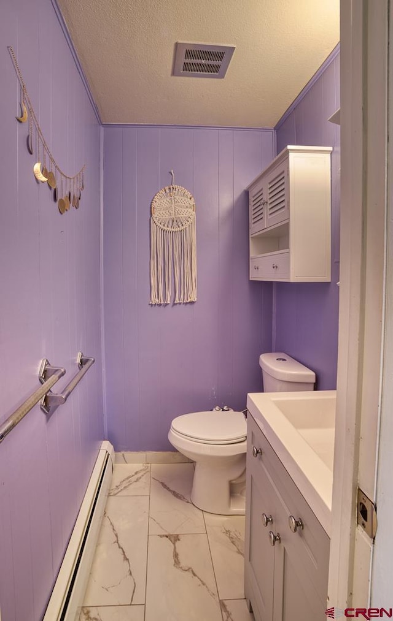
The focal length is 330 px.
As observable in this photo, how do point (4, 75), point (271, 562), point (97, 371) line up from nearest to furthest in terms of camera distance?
point (4, 75), point (271, 562), point (97, 371)

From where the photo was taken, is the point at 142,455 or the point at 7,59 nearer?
the point at 7,59

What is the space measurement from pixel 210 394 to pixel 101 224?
52.8 inches

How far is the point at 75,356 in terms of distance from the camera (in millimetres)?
1468

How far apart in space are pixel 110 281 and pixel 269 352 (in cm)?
117

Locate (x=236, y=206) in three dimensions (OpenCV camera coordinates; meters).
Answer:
(0.26, -0.69, 2.20)

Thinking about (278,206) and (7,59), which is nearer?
(7,59)

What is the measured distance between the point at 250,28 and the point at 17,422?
5.37ft

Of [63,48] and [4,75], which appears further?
[63,48]

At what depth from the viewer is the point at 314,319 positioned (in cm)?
166

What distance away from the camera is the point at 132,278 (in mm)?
2174

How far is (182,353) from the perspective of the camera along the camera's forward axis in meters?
2.23

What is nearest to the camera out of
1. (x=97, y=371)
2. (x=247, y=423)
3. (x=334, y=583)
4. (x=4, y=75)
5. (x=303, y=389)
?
(x=334, y=583)

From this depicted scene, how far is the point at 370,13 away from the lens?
45cm

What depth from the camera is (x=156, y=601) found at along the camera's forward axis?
51.3 inches

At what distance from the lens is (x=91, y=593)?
1.34 meters

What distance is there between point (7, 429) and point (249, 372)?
1764 millimetres

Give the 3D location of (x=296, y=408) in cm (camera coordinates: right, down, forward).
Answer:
(37, 37, 123)

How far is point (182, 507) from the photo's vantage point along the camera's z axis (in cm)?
185

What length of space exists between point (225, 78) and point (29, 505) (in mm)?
1946

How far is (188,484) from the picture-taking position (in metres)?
2.05

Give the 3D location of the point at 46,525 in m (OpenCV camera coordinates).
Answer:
(-0.48, 0.69, 1.06)

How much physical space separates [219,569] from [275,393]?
88 centimetres
